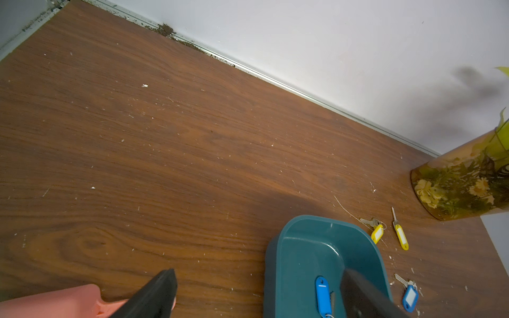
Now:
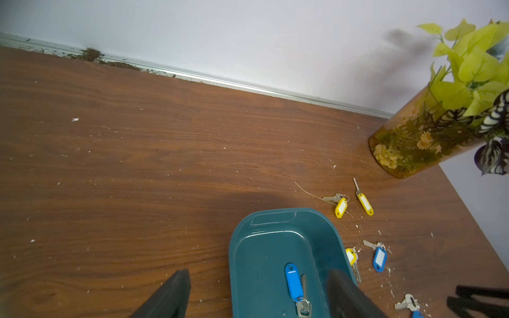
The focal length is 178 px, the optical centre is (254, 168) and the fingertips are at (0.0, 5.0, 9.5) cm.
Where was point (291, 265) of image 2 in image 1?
[322, 279]
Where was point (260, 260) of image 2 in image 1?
[293, 265]
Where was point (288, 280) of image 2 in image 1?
[318, 293]
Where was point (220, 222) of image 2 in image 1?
[259, 216]
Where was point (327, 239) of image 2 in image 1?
[366, 262]
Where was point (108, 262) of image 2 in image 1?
[154, 226]
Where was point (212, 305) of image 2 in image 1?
[242, 297]
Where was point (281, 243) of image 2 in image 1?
[315, 254]
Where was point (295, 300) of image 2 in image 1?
[322, 315]
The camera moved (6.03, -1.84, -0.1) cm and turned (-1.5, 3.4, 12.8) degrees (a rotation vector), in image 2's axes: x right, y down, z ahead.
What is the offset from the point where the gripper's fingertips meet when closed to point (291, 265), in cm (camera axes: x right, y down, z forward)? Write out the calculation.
Match in image 1: (322, 279)
Lens distortion: small
Without the rotation = (322, 279) rotated by (1.5, -3.4, -12.8) degrees = (331, 254)
Parallax in x = 331 - 291 = 40 px
Pixels from centre = 331 - 254 = 77 px
Depth = (focal length * move right - pixels from centre * move ahead) / parallax = (178 * 6.03 - 77 * (-0.1)) / 40 = (1073.34 - (-7.7)) / 40 = 1081.04 / 40 = 27.0 cm
Right of the camera: about 5.6 cm
Down from the camera: about 13.7 cm
Offset = (right, down, depth) - fingertips = (5.6, 13.7, 27.0) - (0.0, 5.0, 9.5) = (5.6, 8.7, 17.5) cm
Between the fingers? no
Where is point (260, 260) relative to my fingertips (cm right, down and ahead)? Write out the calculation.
Match in image 1: (293, 265)
Lens distortion: small
Without the rotation = (293, 265) rotated by (1.5, -3.4, -12.8) degrees = (301, 248)
Parallax in x = 301 - 260 = 41 px
Pixels from centre = 301 - 254 = 47 px
Depth = (focal length * move right - pixels from centre * move ahead) / parallax = (178 * 6.03 - 47 * (-0.1)) / 41 = (1073.34 - (-4.7)) / 41 = 1078.04 / 41 = 26.3 cm
Right of the camera: about 0.8 cm
Down from the camera: about 12.7 cm
Offset = (right, down, depth) - fingertips = (0.8, 12.7, 26.3) - (0.0, 5.0, 9.5) = (0.8, 7.7, 16.8) cm
Between the fingers? no
